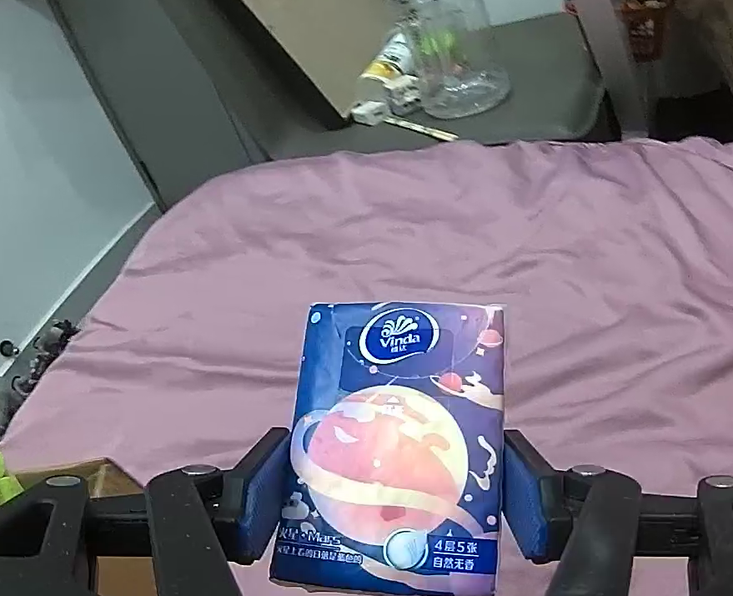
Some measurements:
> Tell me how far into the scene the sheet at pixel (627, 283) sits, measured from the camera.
40 cm.
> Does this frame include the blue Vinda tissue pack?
Yes.
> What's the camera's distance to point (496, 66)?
73 cm.
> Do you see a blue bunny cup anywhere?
No.
